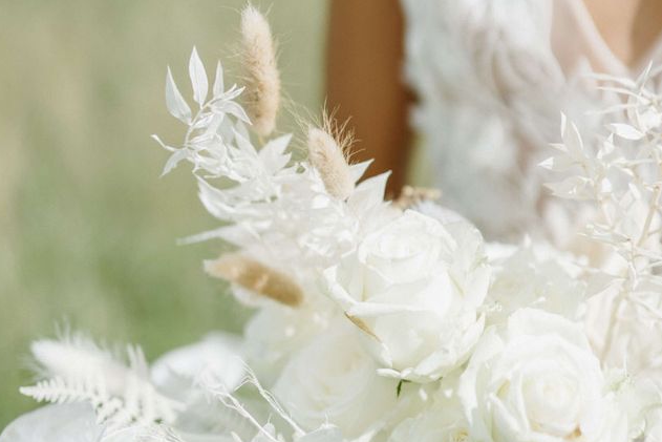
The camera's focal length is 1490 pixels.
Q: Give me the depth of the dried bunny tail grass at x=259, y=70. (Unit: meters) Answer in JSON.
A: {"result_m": 0.676}
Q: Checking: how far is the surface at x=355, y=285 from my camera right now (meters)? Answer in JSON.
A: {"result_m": 0.665}
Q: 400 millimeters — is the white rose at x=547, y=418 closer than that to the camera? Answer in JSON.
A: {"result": false}
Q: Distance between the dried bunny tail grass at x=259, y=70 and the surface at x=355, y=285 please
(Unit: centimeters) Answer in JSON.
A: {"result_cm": 10.7}
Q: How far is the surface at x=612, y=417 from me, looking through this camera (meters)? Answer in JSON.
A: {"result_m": 0.642}
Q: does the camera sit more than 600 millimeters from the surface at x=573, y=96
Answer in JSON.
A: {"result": true}
